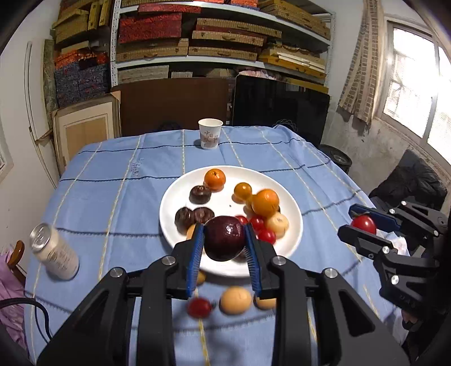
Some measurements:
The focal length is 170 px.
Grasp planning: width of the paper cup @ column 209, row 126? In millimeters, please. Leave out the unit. 59
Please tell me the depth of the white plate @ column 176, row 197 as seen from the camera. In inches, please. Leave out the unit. 12.6
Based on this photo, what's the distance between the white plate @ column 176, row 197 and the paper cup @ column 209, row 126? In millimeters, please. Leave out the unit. 245
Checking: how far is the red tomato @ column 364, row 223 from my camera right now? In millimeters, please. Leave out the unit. 113
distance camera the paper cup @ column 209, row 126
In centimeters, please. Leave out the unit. 46.8
